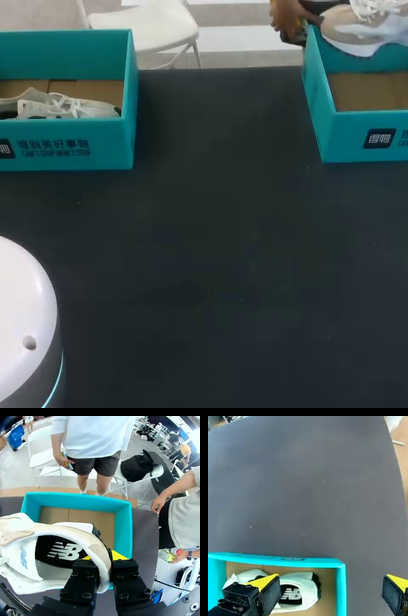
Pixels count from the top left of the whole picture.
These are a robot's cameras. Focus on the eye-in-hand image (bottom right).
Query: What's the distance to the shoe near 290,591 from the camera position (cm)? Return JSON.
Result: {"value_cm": 33.1}
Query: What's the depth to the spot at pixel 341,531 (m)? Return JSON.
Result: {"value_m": 0.396}
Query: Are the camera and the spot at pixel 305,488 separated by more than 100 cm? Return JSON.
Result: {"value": false}
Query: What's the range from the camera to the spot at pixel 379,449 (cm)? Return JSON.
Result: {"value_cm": 44.6}
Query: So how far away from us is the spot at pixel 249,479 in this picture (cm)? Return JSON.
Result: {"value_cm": 47.4}
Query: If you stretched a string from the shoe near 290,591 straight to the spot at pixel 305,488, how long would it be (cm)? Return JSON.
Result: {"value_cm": 29.6}
